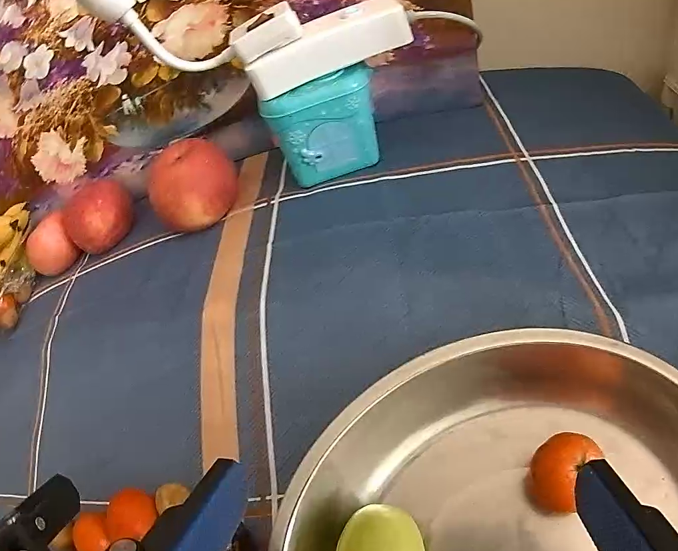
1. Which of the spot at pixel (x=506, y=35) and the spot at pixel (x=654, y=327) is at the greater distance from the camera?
The spot at pixel (x=506, y=35).
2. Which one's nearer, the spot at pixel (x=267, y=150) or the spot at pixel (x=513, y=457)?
The spot at pixel (x=513, y=457).
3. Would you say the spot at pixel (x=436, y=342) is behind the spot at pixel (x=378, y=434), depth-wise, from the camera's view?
Yes.
